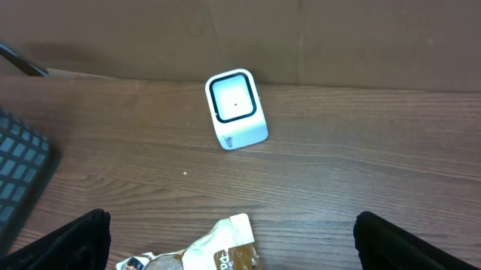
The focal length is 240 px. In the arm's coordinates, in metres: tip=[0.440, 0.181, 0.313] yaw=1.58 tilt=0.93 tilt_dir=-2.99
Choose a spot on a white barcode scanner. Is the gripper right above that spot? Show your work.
White barcode scanner: pixel (231, 90)
Spot straight below the gripper: (275, 252)
Gap right in the image: about -0.060 m
Gap up in the image: about 0.257 m
Image right, in the arm's axes = (cos(yaw), sin(yaw)) = (cos(1.58), sin(1.58)) = (-0.009, 1.000)
Image up, in the arm's axes = (-sin(yaw), cos(yaw)) = (-1.000, -0.009)
Move = gap right * image right + gap up * image up = -0.060 * (-0.009, 1.000) + 0.257 * (-1.000, -0.009) = (-0.256, -0.062) m
New position = tip + move = (0.440, 0.181) + (-0.256, -0.062) = (0.184, 0.119) m
Distance to move = sqrt((-0.256)^2 + (-0.062)^2) = 0.263 m
Lined up (within 0.02 m)? 0.263 >= 0.02, so no
